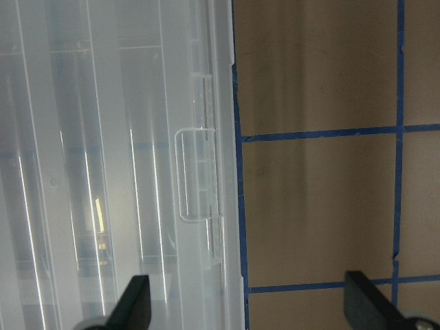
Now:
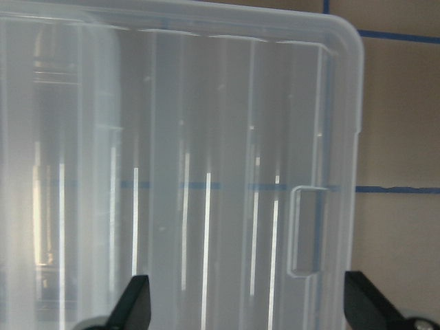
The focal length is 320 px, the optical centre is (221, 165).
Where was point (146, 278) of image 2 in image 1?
on the gripper
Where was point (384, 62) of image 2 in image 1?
out of view
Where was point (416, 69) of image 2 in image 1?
out of view
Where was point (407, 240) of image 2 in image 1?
out of view
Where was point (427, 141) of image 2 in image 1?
out of view
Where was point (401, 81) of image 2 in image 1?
out of view
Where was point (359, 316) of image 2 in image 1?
on the gripper
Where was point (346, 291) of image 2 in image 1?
on the gripper
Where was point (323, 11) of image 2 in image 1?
out of view
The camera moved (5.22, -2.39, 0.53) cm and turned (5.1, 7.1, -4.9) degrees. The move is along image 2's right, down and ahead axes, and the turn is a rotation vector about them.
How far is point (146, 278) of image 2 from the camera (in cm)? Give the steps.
Match in image 1: it moves with the camera, so can't triangulate
Estimated depth ~ 14.3 cm
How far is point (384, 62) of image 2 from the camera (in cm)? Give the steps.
Match in image 1: out of view, so can't triangulate
Estimated depth ~ 49.0 cm
